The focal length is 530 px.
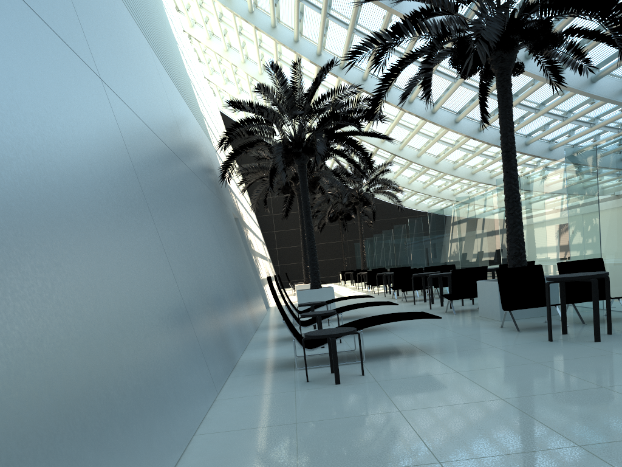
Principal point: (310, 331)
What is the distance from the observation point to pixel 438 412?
4.03 m

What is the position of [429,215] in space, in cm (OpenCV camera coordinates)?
(377, -371, 1688)

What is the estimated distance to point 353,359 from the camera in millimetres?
6720

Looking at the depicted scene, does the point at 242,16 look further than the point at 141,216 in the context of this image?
Yes

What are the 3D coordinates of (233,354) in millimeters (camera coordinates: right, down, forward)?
(-1075, 306, 7353)

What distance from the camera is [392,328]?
9.30m

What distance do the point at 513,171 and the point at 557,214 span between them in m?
1.58

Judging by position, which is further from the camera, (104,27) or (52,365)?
(104,27)

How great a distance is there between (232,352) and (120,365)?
13.7 ft

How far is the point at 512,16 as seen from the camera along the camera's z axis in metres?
8.03

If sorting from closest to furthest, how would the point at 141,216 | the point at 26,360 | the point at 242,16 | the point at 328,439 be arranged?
the point at 26,360 → the point at 328,439 → the point at 141,216 → the point at 242,16

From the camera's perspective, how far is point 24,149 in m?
2.82

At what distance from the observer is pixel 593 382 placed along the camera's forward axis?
4.38m

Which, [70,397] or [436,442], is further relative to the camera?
[436,442]

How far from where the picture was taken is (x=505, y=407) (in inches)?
156

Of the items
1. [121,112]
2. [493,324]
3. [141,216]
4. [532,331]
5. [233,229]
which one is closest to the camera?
[141,216]

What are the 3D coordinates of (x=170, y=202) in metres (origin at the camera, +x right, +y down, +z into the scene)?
(-1.73, -1.60, 6.55)

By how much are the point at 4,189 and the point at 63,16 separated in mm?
2981

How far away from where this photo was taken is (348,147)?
15.4 metres

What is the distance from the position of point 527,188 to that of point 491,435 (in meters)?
8.99

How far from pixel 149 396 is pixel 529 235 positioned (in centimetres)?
979

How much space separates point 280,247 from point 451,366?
1345 inches

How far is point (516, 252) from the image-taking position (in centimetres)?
902
